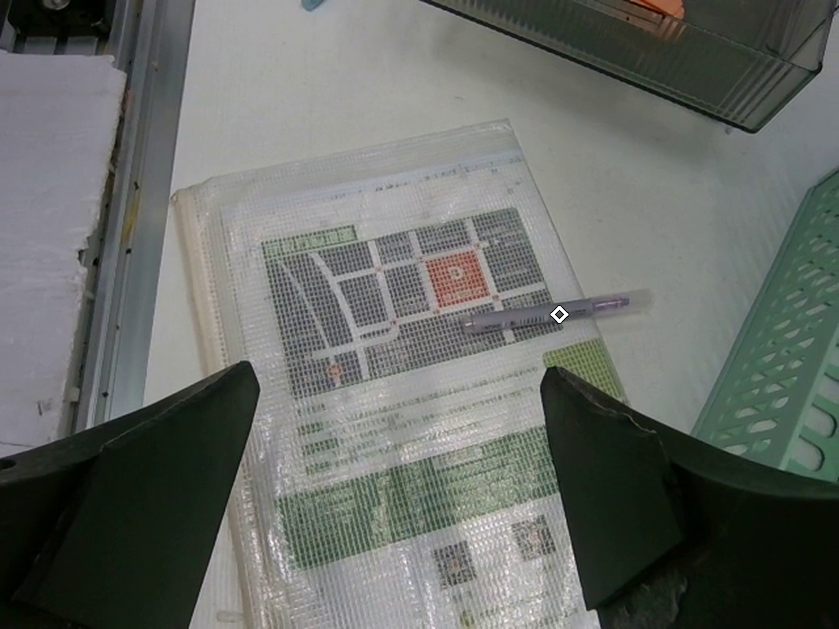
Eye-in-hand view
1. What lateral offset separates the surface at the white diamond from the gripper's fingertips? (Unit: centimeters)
right: 9.0 centimeters
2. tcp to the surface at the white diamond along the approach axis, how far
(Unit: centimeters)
12.1 centimeters
